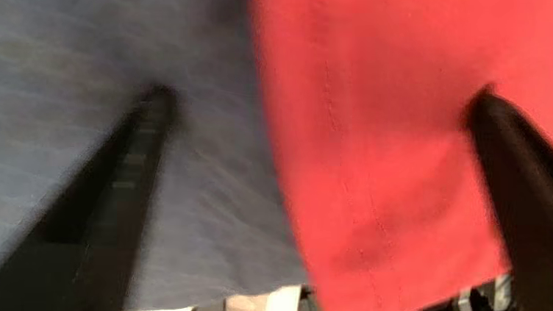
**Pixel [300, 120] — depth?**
Roughly 10.9 cm from the viewpoint.

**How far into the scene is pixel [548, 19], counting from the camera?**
11.1 cm.

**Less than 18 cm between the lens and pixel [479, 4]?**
yes

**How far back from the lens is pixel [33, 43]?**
Estimated at 9.3 cm.

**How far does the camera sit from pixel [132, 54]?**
10.0 cm from the camera.

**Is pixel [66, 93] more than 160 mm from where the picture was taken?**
no

